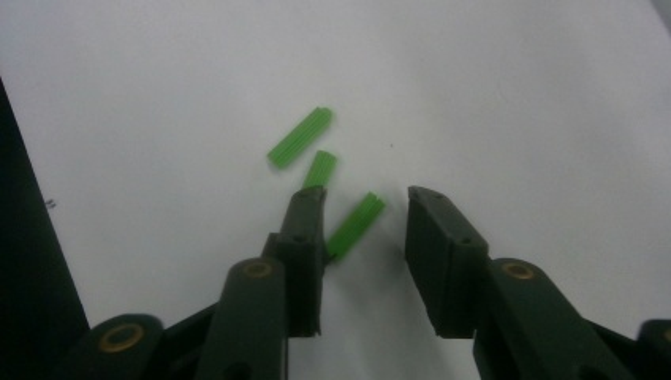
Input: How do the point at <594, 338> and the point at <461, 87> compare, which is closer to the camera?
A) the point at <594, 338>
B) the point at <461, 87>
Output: A
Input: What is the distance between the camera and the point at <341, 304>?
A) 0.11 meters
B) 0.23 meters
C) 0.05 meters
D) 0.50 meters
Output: A
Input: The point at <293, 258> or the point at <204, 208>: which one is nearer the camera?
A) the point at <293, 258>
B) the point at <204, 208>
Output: A
